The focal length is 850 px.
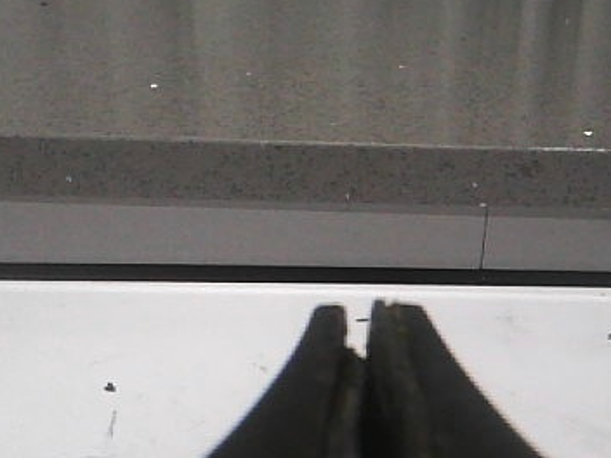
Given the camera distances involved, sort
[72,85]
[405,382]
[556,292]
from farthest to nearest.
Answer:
[72,85]
[556,292]
[405,382]

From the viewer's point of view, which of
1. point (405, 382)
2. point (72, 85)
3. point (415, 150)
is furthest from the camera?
point (72, 85)

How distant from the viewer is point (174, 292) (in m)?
0.535

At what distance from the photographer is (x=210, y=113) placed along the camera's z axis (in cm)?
55.3

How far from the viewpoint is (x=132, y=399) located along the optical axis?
1.437 feet

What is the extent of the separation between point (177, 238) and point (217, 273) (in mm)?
35

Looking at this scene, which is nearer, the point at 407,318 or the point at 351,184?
the point at 407,318

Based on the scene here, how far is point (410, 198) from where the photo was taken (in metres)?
0.515

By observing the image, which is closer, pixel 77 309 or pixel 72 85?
pixel 77 309

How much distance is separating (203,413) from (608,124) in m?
0.315

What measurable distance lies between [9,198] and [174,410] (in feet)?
0.602

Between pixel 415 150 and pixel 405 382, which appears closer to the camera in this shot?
pixel 405 382

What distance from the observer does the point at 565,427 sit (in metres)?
0.416

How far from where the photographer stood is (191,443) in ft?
1.340

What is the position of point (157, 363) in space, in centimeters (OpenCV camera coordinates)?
(-7.8, 7.1, 46.6)

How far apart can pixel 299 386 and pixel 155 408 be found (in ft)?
1.138

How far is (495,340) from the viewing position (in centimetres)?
48.4

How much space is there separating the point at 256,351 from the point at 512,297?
0.548 ft

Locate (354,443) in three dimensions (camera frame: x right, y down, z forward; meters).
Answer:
(0.005, 0.023, 0.092)

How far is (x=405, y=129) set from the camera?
0.530 m

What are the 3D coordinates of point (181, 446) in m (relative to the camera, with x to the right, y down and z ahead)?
(-0.056, 0.099, 0.406)

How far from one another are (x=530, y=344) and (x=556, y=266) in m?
0.087

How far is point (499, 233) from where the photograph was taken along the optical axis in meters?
0.538
